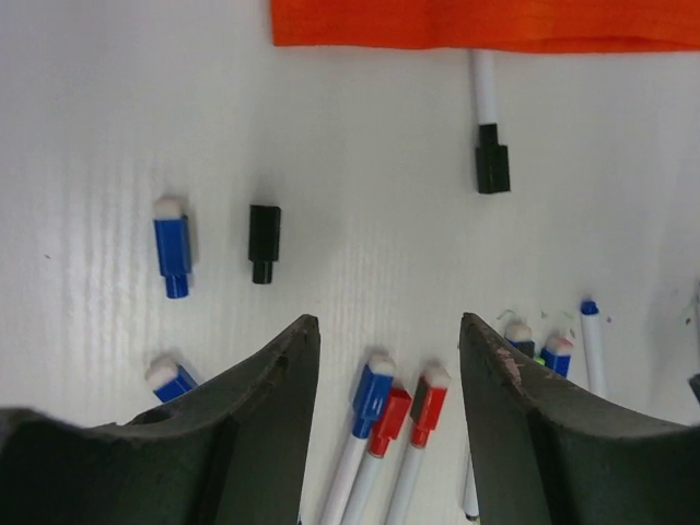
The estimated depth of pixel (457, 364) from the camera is 250 mm.
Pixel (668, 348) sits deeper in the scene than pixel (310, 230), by 68 mm.
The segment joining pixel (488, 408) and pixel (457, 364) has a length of 155 mm.
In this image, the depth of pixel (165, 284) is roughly 200 mm.
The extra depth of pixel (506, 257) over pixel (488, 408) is 144 mm.
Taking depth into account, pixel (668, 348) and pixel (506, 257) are 142 mm apart.
